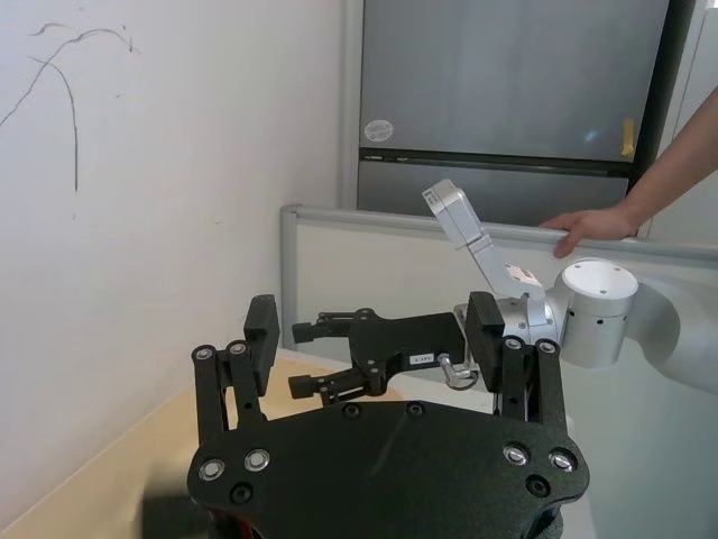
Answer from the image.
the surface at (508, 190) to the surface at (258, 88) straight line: 54.7 centimeters.
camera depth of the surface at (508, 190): 93.1 centimeters.
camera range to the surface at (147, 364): 52.0 centimeters.
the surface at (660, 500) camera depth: 69.1 centimeters.
